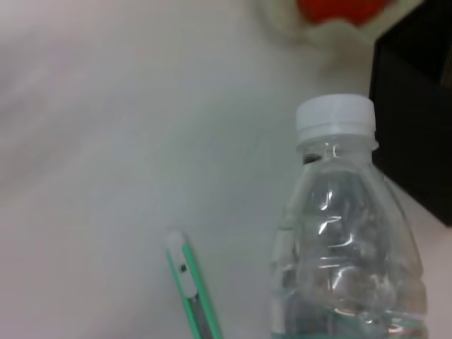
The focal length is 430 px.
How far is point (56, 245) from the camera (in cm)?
32.0
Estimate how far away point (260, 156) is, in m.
0.318
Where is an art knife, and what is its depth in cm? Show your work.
Position in the image: (191, 289)
Edge pixels: (178, 291), (202, 282)
Span in pixels = √((202 - 178)² + (291 - 282)²) = 26 px
Physical span ≈ 1.6 cm
Depth = focal length · physical span / span in pixels = 430 · 1.6 / 26 = 26.5 cm
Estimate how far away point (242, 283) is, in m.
0.276
